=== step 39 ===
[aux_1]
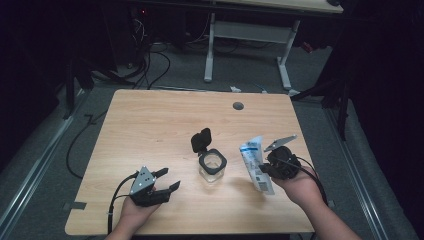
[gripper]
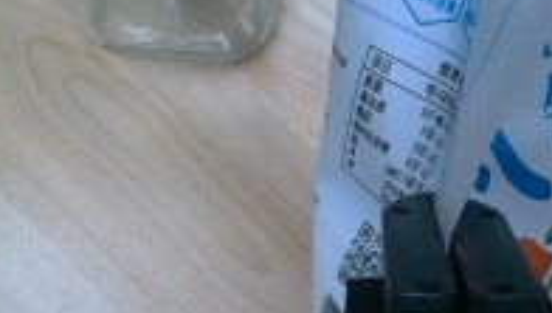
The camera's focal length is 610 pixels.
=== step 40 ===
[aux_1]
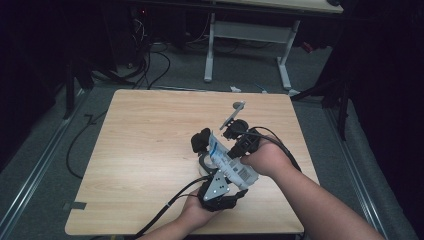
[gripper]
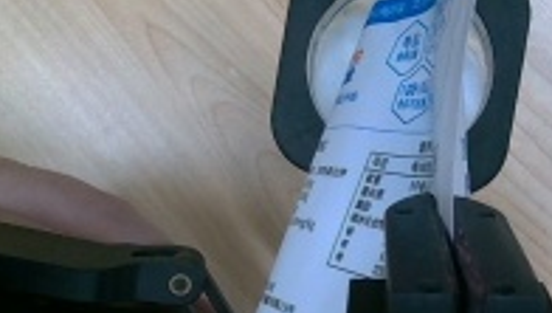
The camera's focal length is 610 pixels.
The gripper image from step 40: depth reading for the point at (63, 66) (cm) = 29.6
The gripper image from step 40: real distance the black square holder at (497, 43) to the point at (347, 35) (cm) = 4.6
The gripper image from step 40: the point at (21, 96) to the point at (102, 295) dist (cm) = 18.6
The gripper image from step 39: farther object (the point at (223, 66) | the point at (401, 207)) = point at (223, 66)
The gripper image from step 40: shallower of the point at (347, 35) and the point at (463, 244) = point at (463, 244)
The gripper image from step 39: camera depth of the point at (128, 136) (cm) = 23.5
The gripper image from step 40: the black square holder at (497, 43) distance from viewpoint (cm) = 18.0
